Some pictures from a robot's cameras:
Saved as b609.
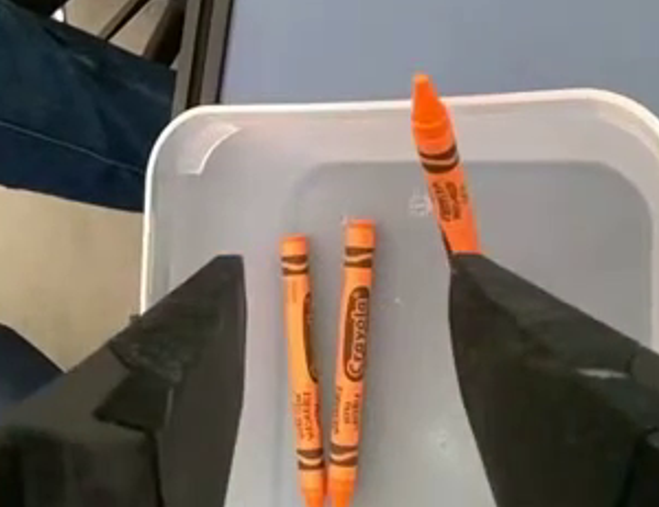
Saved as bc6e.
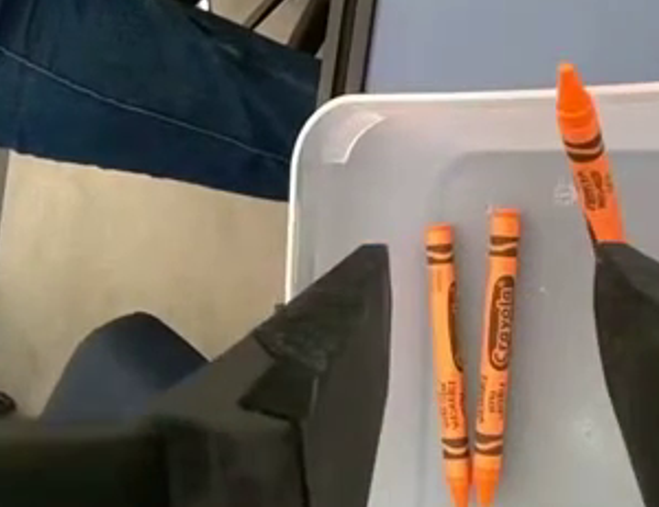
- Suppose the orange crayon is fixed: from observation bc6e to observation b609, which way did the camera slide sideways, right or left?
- Right.
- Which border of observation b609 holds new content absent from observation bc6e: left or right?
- Right.
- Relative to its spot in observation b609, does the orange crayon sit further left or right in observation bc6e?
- Right.
